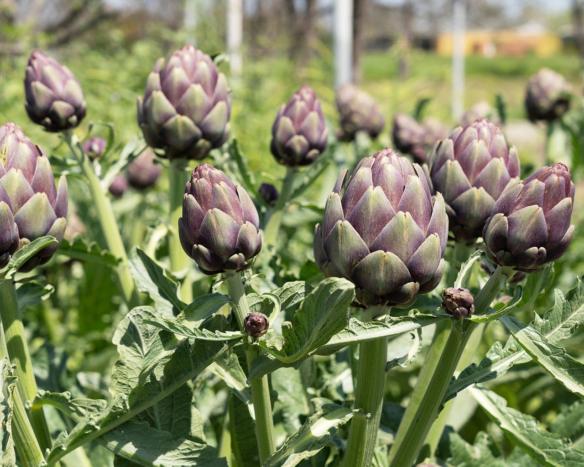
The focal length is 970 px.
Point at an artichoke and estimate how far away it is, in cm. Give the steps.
Location: (383, 231)
Edge pixels: (377, 152), (389, 304)
Apparent size = sqrt((389 - 377)**2 + (304 - 152)**2) = 152 px
Physical size ~ 10.1 cm
Distance from the camera = focal length * physical size / apparent size = 970 * 10.1 / 152 = 64.5 cm
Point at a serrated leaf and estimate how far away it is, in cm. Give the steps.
Location: (314, 320)
Edge pixels: (275, 356), (351, 283)
Apparent size = sqrt((351 - 275)**2 + (356 - 283)**2) = 105 px
Physical size ~ 6.9 cm
Distance from the camera = focal length * physical size / apparent size = 970 * 6.9 / 105 = 63.7 cm
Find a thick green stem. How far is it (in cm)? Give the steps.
Location: (255, 383)
Edge pixels: (234, 274), (269, 454)
Apparent size = sqrt((269 - 234)**2 + (454 - 274)**2) = 183 px
Physical size ~ 13.4 cm
Distance from the camera = focal length * physical size / apparent size = 970 * 13.4 / 183 = 71.0 cm
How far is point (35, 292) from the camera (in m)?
0.826
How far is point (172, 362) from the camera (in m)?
0.709
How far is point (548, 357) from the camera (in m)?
0.664
